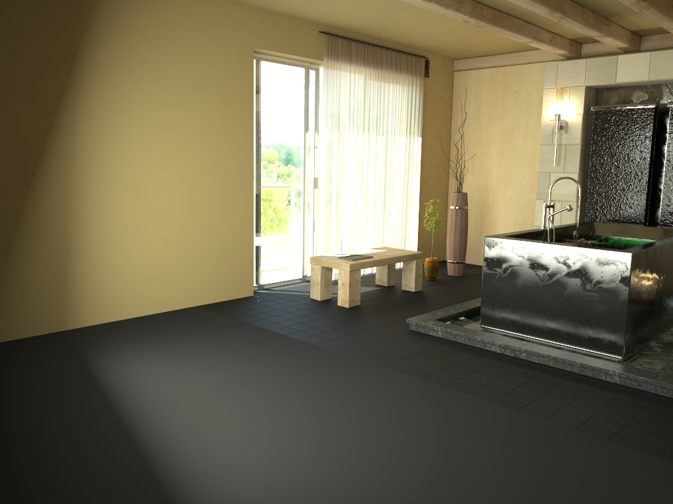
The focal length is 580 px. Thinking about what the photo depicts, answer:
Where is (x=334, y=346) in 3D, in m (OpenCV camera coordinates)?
(-0.02, 0.73, 4.10)

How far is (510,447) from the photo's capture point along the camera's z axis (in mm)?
2688

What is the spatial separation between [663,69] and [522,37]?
1420 mm

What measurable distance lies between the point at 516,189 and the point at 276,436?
531 centimetres

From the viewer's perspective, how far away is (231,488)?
2.30m

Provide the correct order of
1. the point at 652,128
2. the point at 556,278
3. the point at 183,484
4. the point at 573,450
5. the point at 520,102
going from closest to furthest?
the point at 183,484 < the point at 573,450 < the point at 556,278 < the point at 652,128 < the point at 520,102

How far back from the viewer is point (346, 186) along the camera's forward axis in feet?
20.8

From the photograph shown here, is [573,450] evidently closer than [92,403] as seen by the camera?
Yes

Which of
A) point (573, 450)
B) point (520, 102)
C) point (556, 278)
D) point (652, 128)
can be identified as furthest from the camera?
point (520, 102)

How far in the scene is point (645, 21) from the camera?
17.9 ft

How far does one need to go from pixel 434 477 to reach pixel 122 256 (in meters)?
3.17

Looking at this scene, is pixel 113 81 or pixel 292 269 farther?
pixel 292 269

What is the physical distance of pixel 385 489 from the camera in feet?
7.61

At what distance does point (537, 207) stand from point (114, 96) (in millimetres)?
4619

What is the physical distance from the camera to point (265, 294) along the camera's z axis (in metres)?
5.66

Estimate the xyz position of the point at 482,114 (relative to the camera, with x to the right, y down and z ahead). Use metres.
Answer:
(1.86, -1.63, 7.39)

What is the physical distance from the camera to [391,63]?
6.66 m

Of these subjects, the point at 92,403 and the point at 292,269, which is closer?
the point at 92,403

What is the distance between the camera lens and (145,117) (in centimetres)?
464

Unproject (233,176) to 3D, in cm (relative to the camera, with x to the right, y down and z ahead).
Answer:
(-94, -60, 531)

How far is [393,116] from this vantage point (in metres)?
6.77

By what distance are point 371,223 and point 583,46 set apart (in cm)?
306

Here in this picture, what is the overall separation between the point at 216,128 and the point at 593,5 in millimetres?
3398
